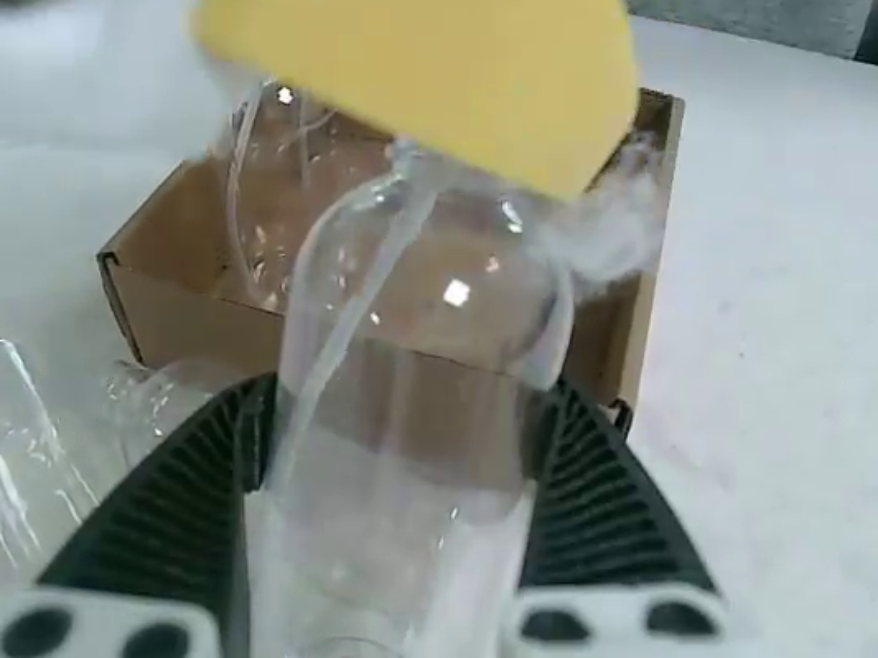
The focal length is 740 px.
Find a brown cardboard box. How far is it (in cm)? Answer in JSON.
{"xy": [165, 263], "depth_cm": 26.4}
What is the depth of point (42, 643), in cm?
7.2
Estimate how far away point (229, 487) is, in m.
0.103
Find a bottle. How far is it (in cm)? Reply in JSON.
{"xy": [429, 322], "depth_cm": 13.2}
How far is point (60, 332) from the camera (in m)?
0.286
